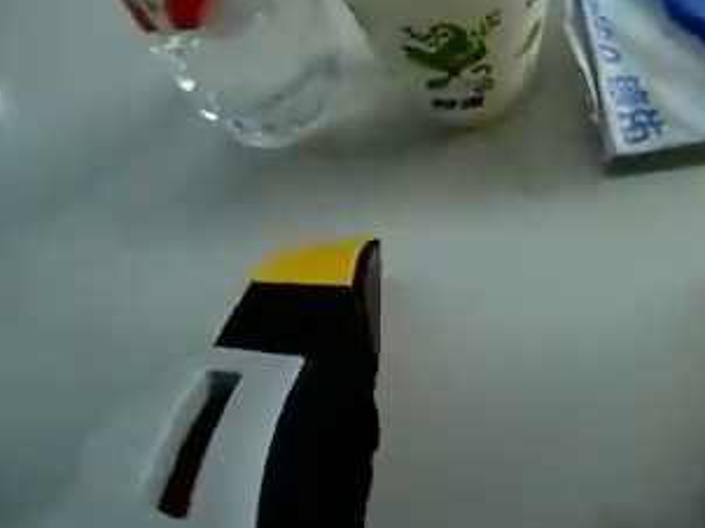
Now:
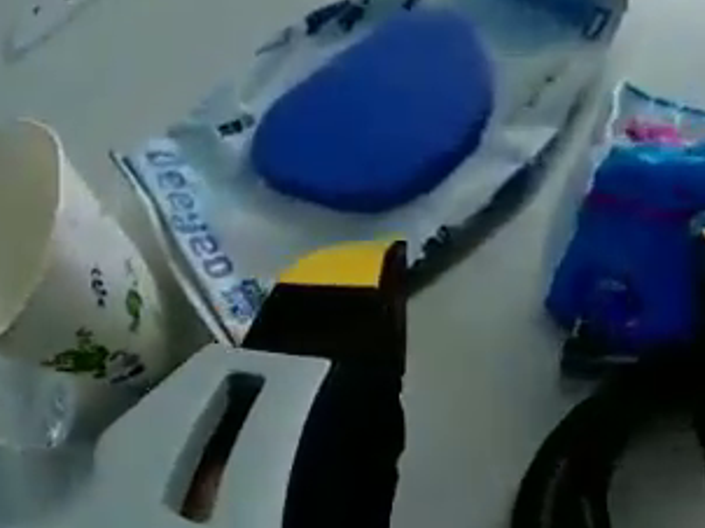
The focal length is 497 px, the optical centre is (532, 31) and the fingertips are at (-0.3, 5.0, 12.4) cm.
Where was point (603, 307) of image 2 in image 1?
out of view
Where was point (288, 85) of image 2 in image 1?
out of view
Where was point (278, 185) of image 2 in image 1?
[681, 20]
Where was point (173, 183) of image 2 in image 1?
out of view
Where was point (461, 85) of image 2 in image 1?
out of view
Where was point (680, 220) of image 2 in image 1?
out of view
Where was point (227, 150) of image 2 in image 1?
out of view
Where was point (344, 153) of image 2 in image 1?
out of view
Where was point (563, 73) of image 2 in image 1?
out of view
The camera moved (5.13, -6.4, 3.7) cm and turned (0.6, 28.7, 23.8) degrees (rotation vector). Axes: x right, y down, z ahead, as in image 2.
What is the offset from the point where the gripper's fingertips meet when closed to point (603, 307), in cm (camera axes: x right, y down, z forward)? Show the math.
Match in image 1: out of view, so can't triangulate
Depth ≈ 13.3 cm
Right of the camera ≈ 2.1 cm
Down from the camera ≈ 8.4 cm
Offset = (right, down, depth) - fingertips = (2.1, 8.4, 13.3) - (-0.3, 5.0, 12.4) = (2.4, 3.4, 0.9) cm
Would closing now pinch that exact spot? no
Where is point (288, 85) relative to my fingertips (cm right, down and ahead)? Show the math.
Match in image 1: out of view, so can't triangulate
Depth ≈ 19.5 cm
Right of the camera ≈ -10.6 cm
Down from the camera ≈ 2.3 cm
Offset = (right, down, depth) - fingertips = (-10.6, 2.3, 19.5) - (-0.3, 5.0, 12.4) = (-10.3, -2.7, 7.1) cm
Would closing now pinch that exact spot? no
